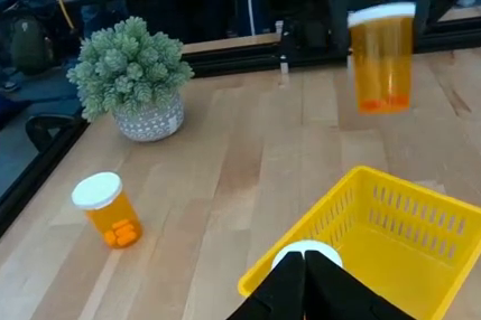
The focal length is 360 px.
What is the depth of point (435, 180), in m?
0.356
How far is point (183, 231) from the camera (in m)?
0.359
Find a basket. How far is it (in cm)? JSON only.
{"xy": [407, 234], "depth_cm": 29.7}
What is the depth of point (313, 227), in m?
0.277
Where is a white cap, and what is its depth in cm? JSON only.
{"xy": [95, 191], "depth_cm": 32.1}
